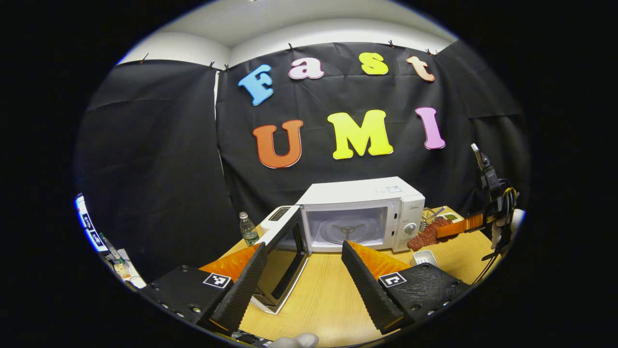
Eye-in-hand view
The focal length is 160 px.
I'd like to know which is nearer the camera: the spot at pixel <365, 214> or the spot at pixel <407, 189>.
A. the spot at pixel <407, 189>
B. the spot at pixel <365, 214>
A. the spot at pixel <407, 189>
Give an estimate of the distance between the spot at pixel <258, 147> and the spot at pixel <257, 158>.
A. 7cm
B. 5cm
A. 7cm
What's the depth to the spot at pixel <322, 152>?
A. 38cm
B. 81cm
B. 81cm
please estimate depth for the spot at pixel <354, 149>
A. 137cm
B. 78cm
B. 78cm
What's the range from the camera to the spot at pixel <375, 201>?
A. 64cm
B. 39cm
B. 39cm
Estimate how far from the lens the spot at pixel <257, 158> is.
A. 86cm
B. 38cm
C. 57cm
A. 86cm
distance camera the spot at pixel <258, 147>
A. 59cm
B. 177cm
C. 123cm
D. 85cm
D. 85cm
